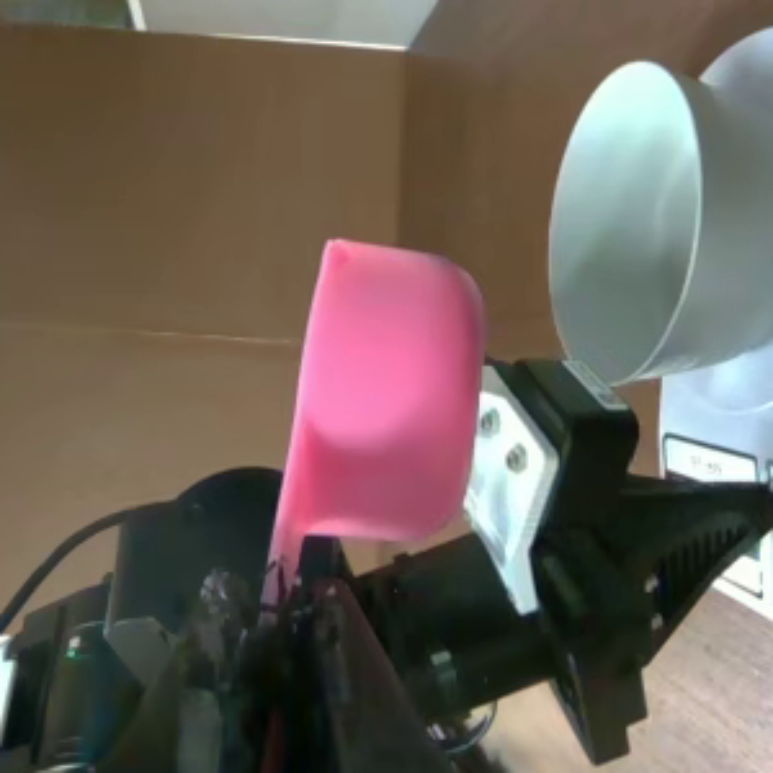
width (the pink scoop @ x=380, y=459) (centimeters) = 2.4
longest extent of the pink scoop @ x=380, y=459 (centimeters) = 3.9
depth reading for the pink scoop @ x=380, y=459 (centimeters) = 10.7
